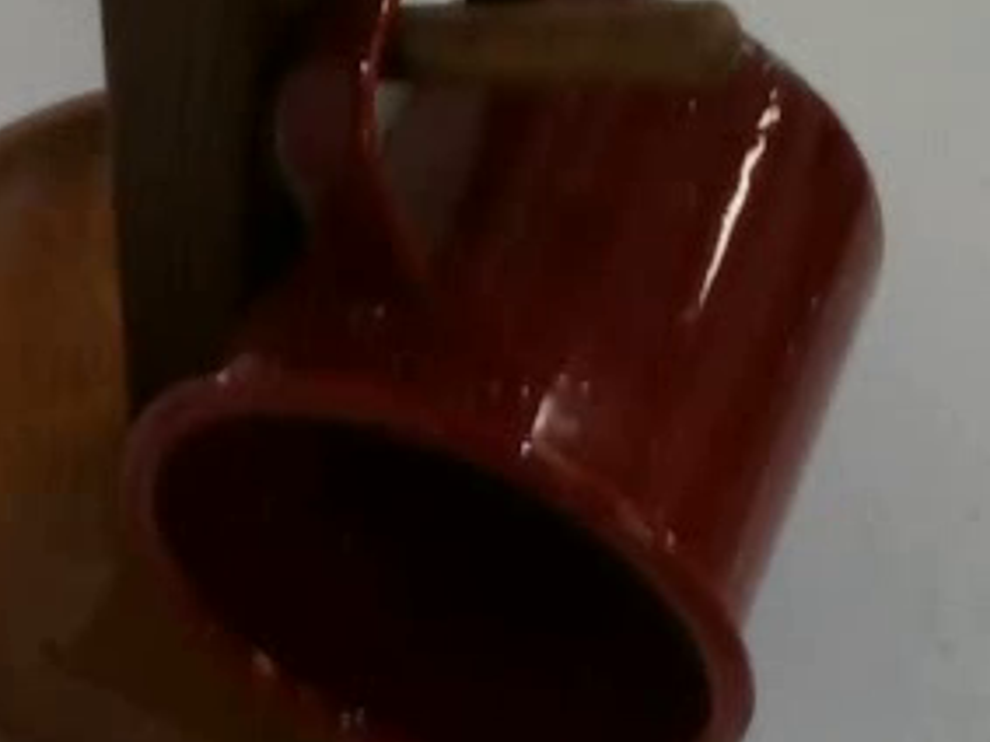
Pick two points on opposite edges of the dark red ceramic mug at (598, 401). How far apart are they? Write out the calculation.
Physical span ≈ 7.7 cm
Edges: (289, 276), (794, 481)
Span in the image = √((794 - 289)² + (481 - 276)²) = 545 px
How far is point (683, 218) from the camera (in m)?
0.289
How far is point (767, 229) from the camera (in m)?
0.295
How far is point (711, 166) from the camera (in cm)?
29.3
